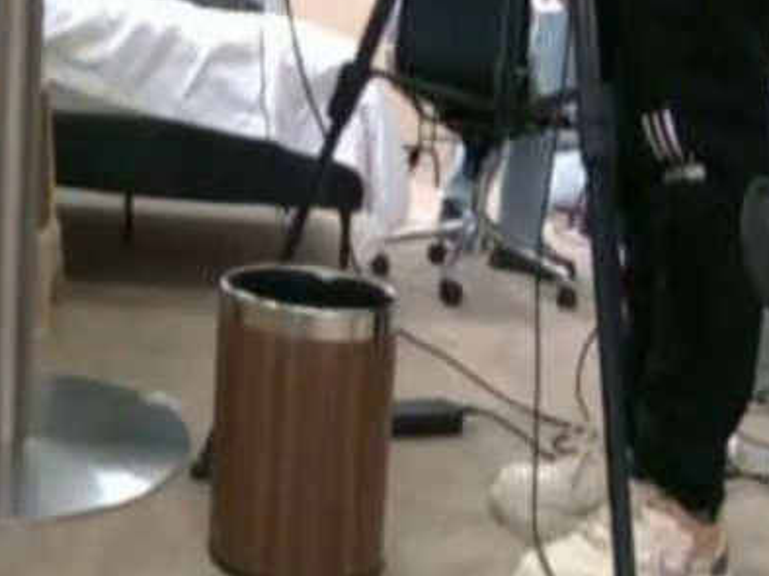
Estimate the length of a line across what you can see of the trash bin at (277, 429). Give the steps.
Real size ≈ 20.2 cm
Edges: (213, 426), (386, 436)
Size in pixels = √((386 - 213)² + (436 - 426)²) = 173 px
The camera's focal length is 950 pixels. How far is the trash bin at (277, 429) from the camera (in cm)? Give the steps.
Distance from the camera = focal length · real size / size in pixels = 950 · 20.2 / 173 = 110.9 cm
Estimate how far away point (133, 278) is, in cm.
249.8
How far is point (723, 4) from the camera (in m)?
1.003
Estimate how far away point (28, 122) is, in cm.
137.5
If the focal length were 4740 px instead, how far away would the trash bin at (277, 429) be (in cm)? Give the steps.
Distance from the camera = focal length · real size / size in pixels = 4740 · 20.2 / 173 = 553.5 cm
